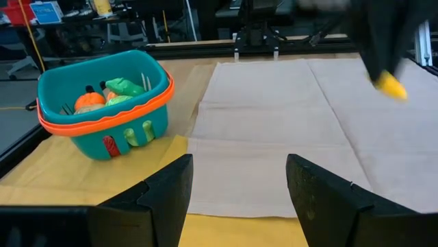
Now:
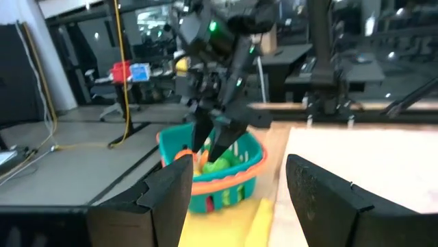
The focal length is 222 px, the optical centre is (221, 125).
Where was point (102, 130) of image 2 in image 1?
[16, 91]
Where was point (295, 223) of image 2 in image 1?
[208, 154]
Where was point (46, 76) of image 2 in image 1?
out of view
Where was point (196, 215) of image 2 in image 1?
[97, 162]
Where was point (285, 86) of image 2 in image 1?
[215, 21]
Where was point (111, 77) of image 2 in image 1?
[6, 19]
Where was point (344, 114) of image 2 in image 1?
[270, 45]
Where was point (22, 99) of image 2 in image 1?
out of view
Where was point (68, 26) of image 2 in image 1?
out of view
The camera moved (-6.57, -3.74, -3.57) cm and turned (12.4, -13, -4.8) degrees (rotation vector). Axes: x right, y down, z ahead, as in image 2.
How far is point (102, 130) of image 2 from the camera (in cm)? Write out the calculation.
In image 1: (16, 91)
Lens distortion: small
Without the rotation = (16, 91) rotated by (-12.4, 13, 4.8) degrees = (97, 129)
Parallax in x = 97 - 102 = -5 px, too small to triangulate
Depth by eye ≈ 314.0 cm
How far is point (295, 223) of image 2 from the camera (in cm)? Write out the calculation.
In image 1: (208, 154)
Lens distortion: small
Without the rotation = (208, 154) rotated by (-12.4, 13, 4.8) degrees = (255, 207)
Parallax in x = 255 - 295 = -40 px
Pixels from centre = 255 - 221 = 34 px
Depth = (focal length · move right - pixels from centre · move ahead) / parallax = (222 · (-6.57) - 34 · (-3.57)) / (-40) = (-1458.54 - (-121.38)) / (-40) = -1337.16 / (-40) = 33.4 cm
